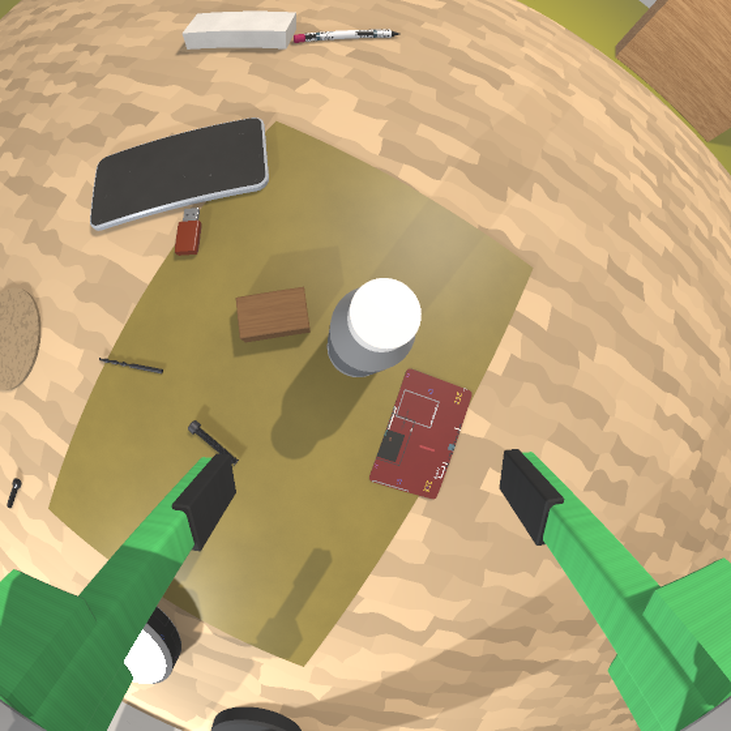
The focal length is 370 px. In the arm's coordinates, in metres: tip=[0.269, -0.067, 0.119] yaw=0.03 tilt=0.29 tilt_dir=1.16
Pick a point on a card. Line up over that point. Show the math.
Card: pixel (420, 435)
Where the gripper would land: (340, 429)
Error right in the picture ≈ 0.059 m
Error up in the picture ≈ -0.007 m
Picture right, in the arm's axes = (cos(yaw), sin(yaw)) = (cos(0.03), sin(0.03)) = (1.000, 0.030)
Picture up, in the arm's axes = (-sin(yaw), cos(yaw)) = (-0.030, 1.000)
Move = error right * picture right + error up * picture up = 0.059 * (1.000, 0.030) + (-0.007) * (-0.030, 1.000) = (0.059, -0.005) m
Target = tip + move = (0.269, -0.067) + (0.059, -0.005) = (0.328, -0.072) m
Distance to move = sqrt(0.059^2 + (-0.005)^2) = 0.059 m
Lined up before the move (within 0.02 m)? 0.059 >= 0.02, so no
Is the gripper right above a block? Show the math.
Block: pixel (272, 315)
Where the gripper would land: (340, 429)
Error right in the picture ≈ -0.045 m
Error up in the picture ≈ 0.076 m
Picture right, in the arm's axes = (cos(yaw), sin(yaw)) = (cos(0.03), sin(0.03)) = (1.000, 0.030)
Picture up, in the arm's axes = (-sin(yaw), cos(yaw)) = (-0.030, 1.000)
Move = error right * picture right + error up * picture up = -0.045 * (1.000, 0.030) + 0.076 * (-0.030, 1.000) = (-0.047, 0.075) m
Target = tip + move = (0.269, -0.067) + (-0.047, 0.075) = (0.222, 0.008) m
Distance to move = sqrt((-0.047)^2 + 0.075^2) = 0.089 m
Lined up (within 0.02 m)? 0.089 >= 0.02, so no
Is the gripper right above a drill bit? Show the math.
Drill bit: pixel (133, 366)
Where the gripper would land: (340, 429)
Error right in the picture ≈ -0.154 m
Error up in the picture ≈ 0.046 m
Picture right, in the arm's axes = (cos(yaw), sin(yaw)) = (cos(0.03), sin(0.03)) = (1.000, 0.030)
Picture up, in the arm's axes = (-sin(yaw), cos(yaw)) = (-0.030, 1.000)
Move = error right * picture right + error up * picture up = -0.154 * (1.000, 0.030) + 0.046 * (-0.030, 1.000) = (-0.155, 0.041) m
Target = tip + move = (0.269, -0.067) + (-0.155, 0.041) = (0.114, -0.026) m
Distance to move = sqrt((-0.155)^2 + 0.041^2) = 0.160 m
Lined up (within 0.02 m)? 0.160 >= 0.02, so no
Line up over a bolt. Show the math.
Bolt: pixel (209, 440)
Where the gripper would land: (340, 429)
Error right in the picture ≈ -0.091 m
Error up in the picture ≈ -0.007 m
Picture right, in the arm's axes = (cos(yaw), sin(yaw)) = (cos(0.03), sin(0.03)) = (1.000, 0.030)
Picture up, in the arm's axes = (-sin(yaw), cos(yaw)) = (-0.030, 1.000)
Move = error right * picture right + error up * picture up = -0.091 * (1.000, 0.030) + (-0.007) * (-0.030, 1.000) = (-0.091, -0.010) m
Target = tip + move = (0.269, -0.067) + (-0.091, -0.010) = (0.178, -0.077) m
Distance to move = sqrt((-0.091)^2 + (-0.010)^2) = 0.092 m
Lined up before the move (within 0.02 m)? 0.092 >= 0.02, so no
